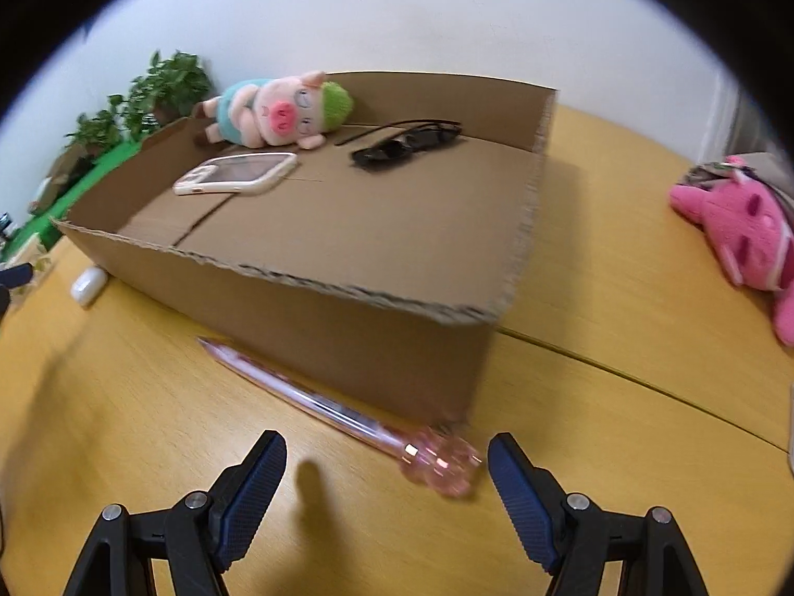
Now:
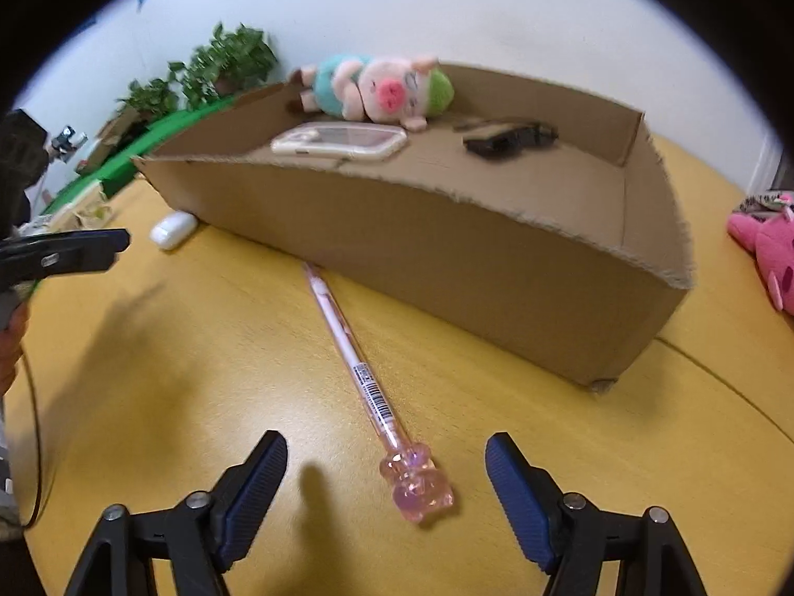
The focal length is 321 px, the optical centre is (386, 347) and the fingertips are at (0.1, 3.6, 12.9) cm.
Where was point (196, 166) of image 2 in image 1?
[92, 236]
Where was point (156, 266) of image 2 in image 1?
[76, 321]
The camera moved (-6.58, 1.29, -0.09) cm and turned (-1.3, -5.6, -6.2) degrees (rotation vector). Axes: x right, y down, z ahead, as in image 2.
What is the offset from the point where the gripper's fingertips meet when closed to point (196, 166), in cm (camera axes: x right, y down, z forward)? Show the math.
Match in image 1: (92, 236)
Lens distortion: too large to triangulate
Depth ≈ 15.9 cm
Right of the camera ≈ -12.5 cm
Down from the camera ≈ -12.0 cm
From the fingertips = (right, down, depth) - fingertips = (-12.5, -12.0, 15.9) - (0.1, 3.6, 12.9) = (-12.6, -15.6, 3.0) cm
Between the fingers? no
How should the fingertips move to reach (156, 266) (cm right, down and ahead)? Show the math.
Match in image 1: (76, 321)
Lens distortion: too large to triangulate
Depth ≈ 22.9 cm
Right of the camera ≈ -20.9 cm
Down from the camera ≈ -7.4 cm
From the fingertips = (right, down, depth) - fingertips = (-20.9, -7.4, 22.9) - (0.1, 3.6, 12.9) = (-21.0, -11.0, 10.0) cm
Between the fingers? no
